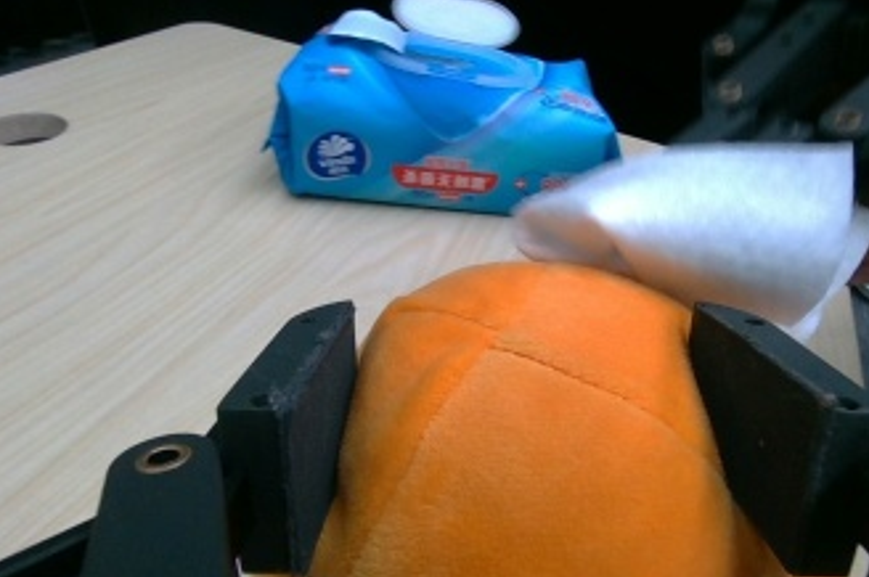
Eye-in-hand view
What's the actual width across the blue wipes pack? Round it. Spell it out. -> ten centimetres
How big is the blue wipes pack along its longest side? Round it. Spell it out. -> eighteen centimetres
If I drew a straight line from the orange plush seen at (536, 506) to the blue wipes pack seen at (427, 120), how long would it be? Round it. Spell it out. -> twenty-seven centimetres
